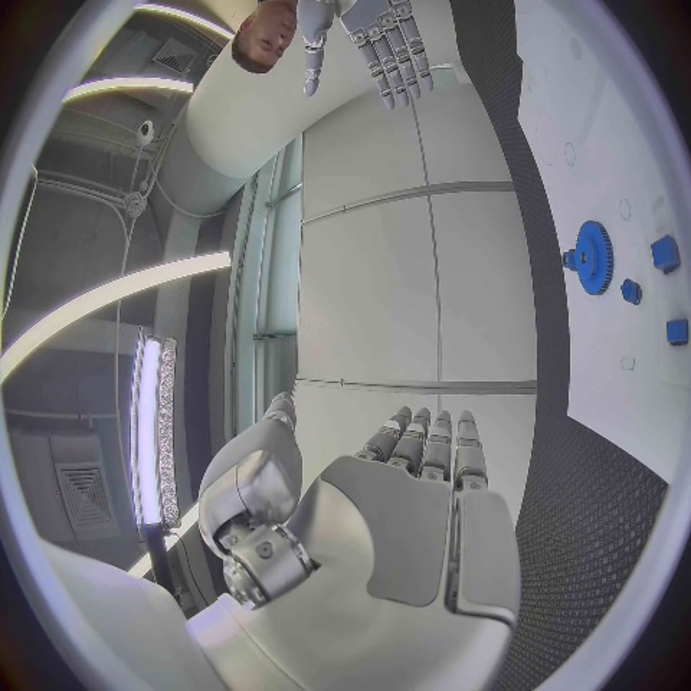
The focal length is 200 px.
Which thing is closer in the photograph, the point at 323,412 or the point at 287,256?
the point at 323,412

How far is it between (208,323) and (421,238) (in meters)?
1.787

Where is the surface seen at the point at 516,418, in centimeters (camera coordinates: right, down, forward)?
(78.3, 26.9, 70.1)

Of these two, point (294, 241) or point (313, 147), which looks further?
point (294, 241)

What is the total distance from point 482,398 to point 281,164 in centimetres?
267.7

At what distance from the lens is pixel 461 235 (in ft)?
2.749

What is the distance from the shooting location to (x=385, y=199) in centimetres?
101.1

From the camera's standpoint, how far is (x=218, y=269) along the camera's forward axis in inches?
61.65

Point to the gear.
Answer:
(593, 258)

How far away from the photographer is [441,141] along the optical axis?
0.846 meters

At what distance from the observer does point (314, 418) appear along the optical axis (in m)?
1.142

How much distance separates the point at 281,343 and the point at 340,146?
136.7 cm

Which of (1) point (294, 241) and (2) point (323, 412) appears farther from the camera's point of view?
(1) point (294, 241)

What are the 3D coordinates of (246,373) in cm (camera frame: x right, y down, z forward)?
(-93.8, 19.8, 165.8)

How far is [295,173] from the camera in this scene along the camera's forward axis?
1.799 meters

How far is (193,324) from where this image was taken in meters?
1.419

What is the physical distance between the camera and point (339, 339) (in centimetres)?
110.6

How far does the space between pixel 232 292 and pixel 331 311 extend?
1.022 metres
